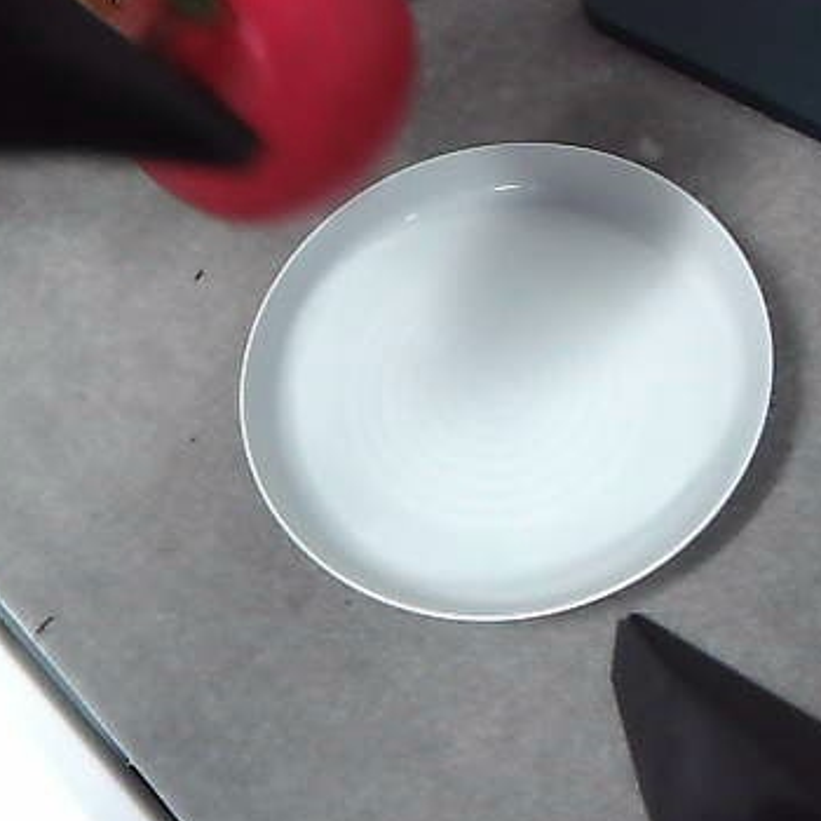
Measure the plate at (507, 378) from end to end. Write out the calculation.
True size ≈ 18.5 cm
Edges: (240, 382), (770, 382)
Apparent size = 770 - 240 = 530 px
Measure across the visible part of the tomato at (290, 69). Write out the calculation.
True size ≈ 5.2 cm
Edges: (200, 16), (396, 132)
Apparent size = sqrt((396 - 200)^2 + (132 - 16)^2) = 228 px
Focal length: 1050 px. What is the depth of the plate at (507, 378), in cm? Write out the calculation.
Depth = focal length * true size / apparent size = 1050 * 18.5 / 530 = 36.7 cm
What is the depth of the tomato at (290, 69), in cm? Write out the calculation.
Depth = focal length * true size / apparent size = 1050 * 5.2 / 228 = 23.9 cm
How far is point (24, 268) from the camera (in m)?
0.492
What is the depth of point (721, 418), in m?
0.351
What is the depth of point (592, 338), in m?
0.381
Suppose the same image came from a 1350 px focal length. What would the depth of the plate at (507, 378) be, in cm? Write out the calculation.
Depth = focal length * true size / apparent size = 1350 * 18.5 / 530 = 47.1 cm
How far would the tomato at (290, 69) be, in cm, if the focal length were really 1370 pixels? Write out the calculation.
Depth = focal length * true size / apparent size = 1370 * 5.2 / 228 = 31.2 cm
